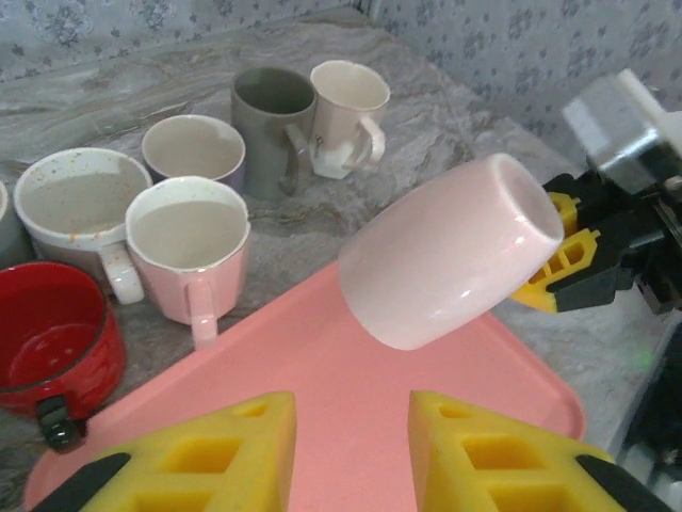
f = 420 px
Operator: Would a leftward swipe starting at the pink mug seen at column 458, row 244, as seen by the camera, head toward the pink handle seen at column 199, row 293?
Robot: Yes
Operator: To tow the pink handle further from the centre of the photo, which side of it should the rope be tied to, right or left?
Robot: Left
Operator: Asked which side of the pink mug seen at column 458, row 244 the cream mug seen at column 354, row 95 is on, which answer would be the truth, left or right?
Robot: Left
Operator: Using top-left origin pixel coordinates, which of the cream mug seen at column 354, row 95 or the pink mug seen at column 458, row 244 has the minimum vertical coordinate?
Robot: The cream mug
